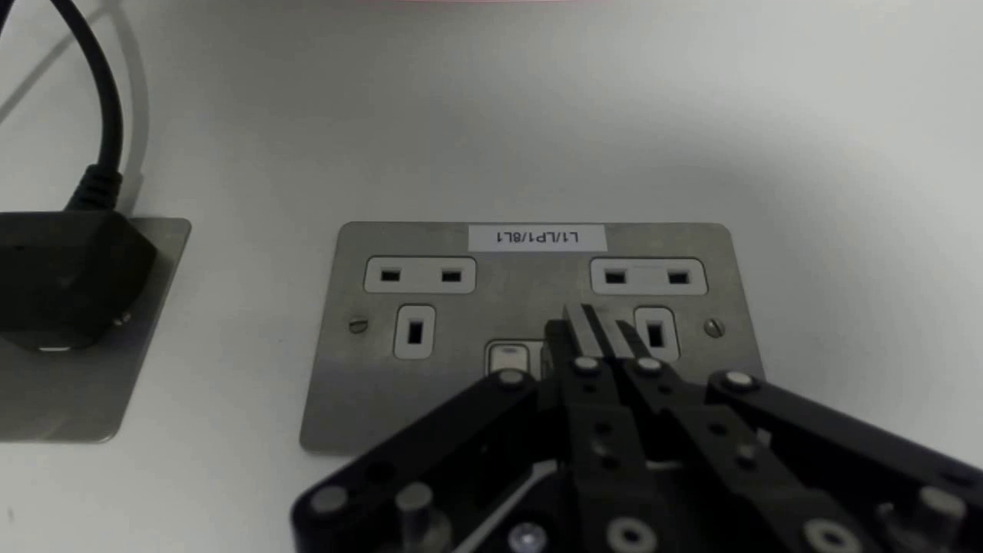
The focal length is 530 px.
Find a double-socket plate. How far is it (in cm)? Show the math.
Position in the image: (529, 295)
Endpoints: (317, 345), (738, 267)
Apparent size = √((738 − 317)² + (345 − 267)²) = 428 px
Physical size ≈ 15.0 cm
Depth = focal length × physical size ÷ apparent size = 530 × 15.0 ÷ 428 = 18.6 cm
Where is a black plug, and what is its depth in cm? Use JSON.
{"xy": [69, 280], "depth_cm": 16.6}
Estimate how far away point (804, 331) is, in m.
0.176
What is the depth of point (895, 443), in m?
0.098
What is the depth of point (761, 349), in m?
0.174
